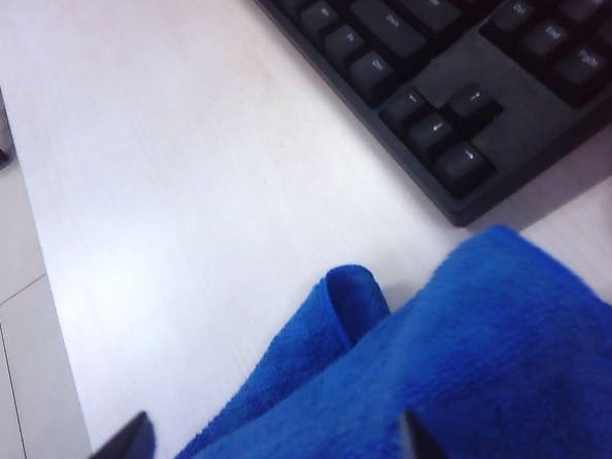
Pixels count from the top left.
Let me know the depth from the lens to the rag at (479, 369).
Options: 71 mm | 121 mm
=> 121 mm
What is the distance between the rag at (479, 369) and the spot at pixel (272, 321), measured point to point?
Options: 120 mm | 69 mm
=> 120 mm
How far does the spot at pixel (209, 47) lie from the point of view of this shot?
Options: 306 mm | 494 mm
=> 306 mm
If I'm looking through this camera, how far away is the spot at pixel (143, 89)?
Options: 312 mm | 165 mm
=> 312 mm
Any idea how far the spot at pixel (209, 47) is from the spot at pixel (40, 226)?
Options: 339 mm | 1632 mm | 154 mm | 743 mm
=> 154 mm
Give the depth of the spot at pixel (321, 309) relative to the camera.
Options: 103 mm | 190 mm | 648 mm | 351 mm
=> 190 mm
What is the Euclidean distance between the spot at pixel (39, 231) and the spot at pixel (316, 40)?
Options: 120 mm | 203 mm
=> 203 mm
